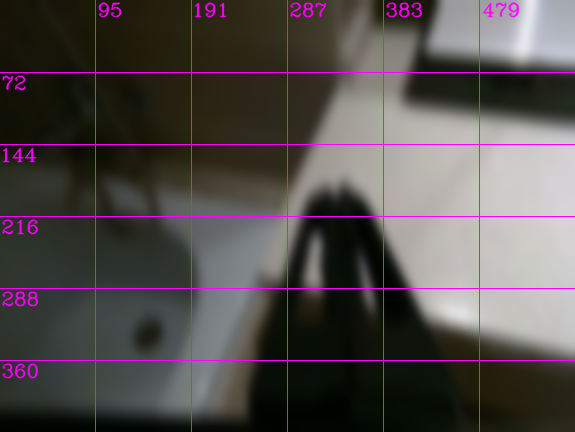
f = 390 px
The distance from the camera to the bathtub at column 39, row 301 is 89.7 centimetres.
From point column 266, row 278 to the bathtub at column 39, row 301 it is 75.8 centimetres.
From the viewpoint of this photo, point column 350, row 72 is 52.6 centimetres away.
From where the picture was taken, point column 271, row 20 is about 50.0 centimetres away.
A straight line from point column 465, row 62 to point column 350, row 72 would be 15.2 centimetres long.
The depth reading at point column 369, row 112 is 49.6 centimetres.
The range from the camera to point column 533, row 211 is 37.2 centimetres.
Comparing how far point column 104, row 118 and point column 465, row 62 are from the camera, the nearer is point column 465, row 62.
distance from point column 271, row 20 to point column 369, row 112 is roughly 17.2 centimetres
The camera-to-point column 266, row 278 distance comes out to 38.1 centimetres.
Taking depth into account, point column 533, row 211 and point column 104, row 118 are 69.8 centimetres apart.
